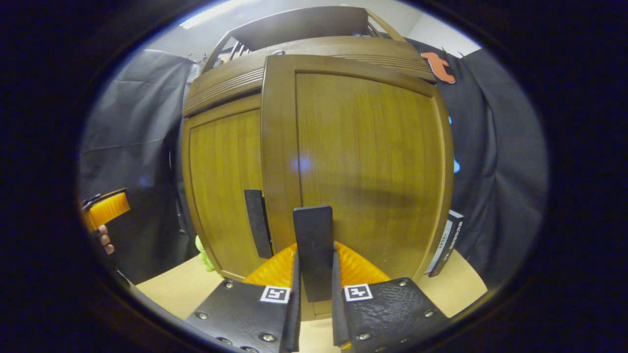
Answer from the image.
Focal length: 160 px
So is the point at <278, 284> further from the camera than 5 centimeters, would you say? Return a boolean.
true
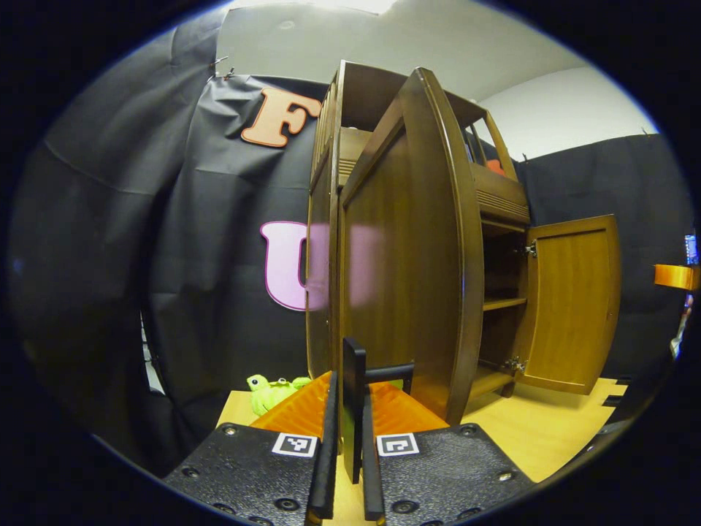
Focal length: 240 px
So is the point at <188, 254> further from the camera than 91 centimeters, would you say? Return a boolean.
false
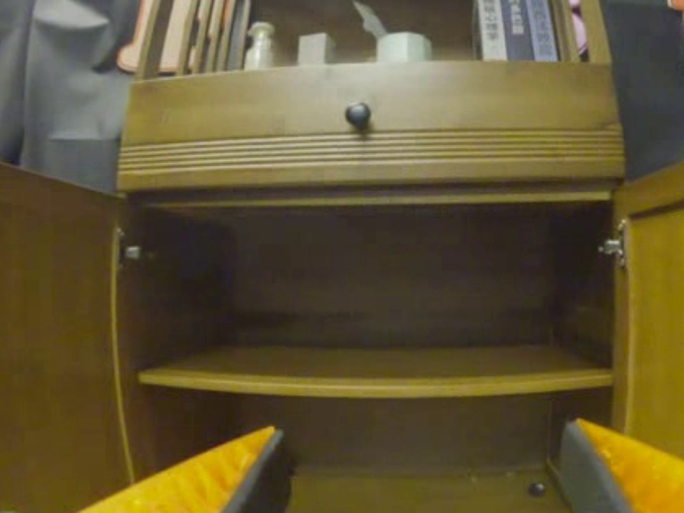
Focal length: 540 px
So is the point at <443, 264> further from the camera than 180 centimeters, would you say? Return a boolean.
false
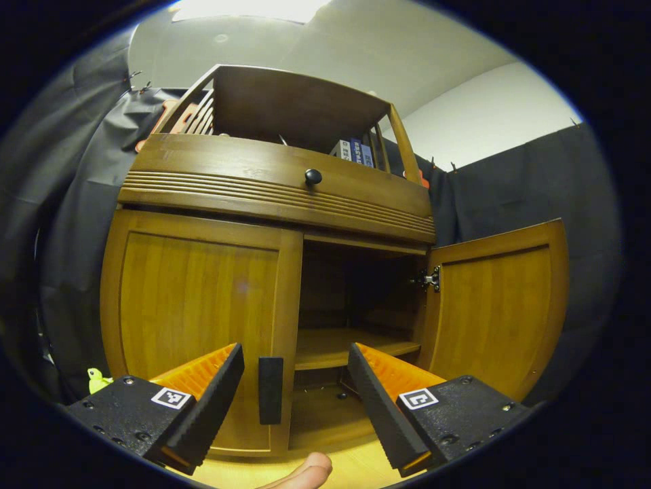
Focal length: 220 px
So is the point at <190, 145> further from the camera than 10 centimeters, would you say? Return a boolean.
true
